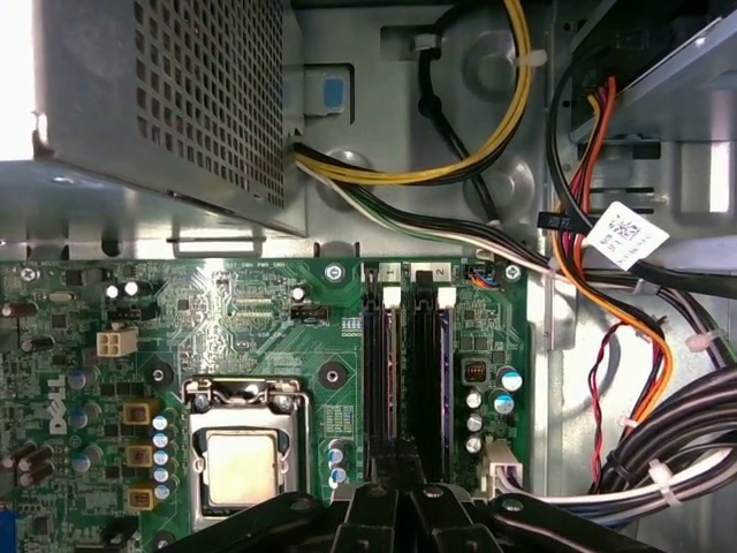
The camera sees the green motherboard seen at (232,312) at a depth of 19.2 cm.
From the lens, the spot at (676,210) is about 18.6 cm away.
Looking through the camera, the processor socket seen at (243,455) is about 18.7 cm away.
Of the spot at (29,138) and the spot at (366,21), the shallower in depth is the spot at (29,138).
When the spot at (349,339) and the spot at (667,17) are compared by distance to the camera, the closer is the spot at (667,17).
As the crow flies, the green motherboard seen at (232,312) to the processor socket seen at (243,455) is 5.9 cm.
